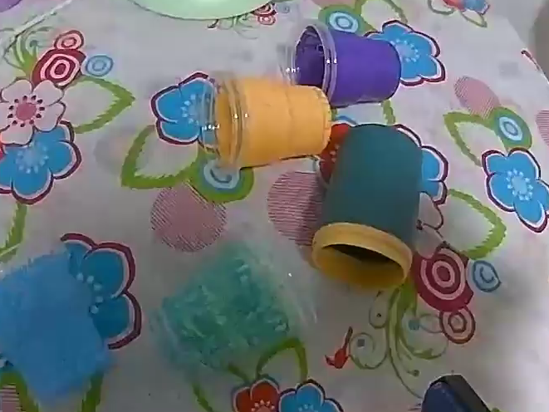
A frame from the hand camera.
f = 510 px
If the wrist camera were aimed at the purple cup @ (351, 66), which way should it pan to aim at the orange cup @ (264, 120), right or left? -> left
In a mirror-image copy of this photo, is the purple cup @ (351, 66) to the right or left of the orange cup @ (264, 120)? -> left
